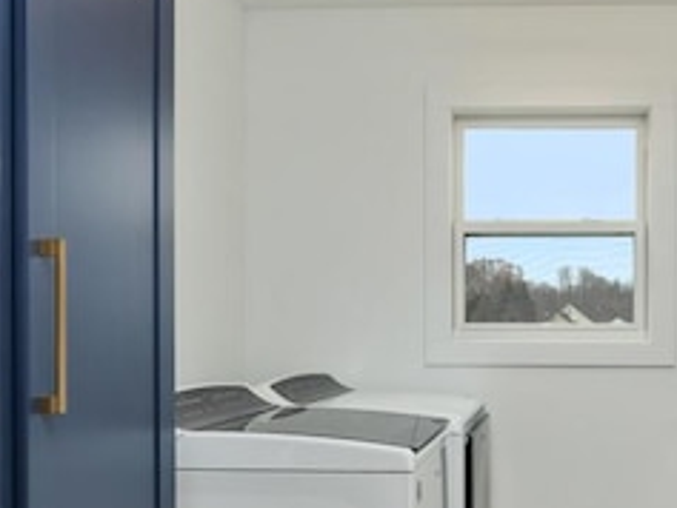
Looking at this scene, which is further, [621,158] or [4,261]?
[621,158]

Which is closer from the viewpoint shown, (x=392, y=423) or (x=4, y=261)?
(x=4, y=261)

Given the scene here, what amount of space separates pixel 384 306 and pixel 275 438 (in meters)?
1.57

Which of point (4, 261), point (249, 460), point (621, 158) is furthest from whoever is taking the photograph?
point (621, 158)

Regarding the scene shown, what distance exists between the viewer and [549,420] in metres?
3.11

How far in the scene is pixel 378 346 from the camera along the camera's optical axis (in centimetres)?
326

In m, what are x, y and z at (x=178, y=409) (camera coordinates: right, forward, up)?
(-0.34, 2.10, -0.35)

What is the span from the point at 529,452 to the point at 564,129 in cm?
119

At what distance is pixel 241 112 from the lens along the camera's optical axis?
341cm

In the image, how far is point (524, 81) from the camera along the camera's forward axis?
3224 mm

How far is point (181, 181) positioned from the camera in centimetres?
284

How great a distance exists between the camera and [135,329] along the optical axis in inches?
55.3

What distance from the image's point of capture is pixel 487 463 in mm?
2985

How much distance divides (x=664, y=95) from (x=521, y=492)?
1496mm

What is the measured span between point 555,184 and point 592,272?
1.16ft

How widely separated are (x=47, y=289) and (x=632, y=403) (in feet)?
7.85

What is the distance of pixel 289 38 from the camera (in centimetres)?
343

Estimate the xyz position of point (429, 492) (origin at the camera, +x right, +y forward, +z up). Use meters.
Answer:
(0.20, 1.95, -0.52)

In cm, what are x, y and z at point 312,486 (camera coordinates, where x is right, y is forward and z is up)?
(-4, 170, -44)

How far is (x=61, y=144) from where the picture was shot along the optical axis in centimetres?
122

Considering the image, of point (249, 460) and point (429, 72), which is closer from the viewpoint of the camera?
point (249, 460)

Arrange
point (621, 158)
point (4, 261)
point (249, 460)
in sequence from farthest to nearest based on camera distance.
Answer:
point (621, 158) > point (249, 460) > point (4, 261)

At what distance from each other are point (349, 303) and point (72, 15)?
2.13 m
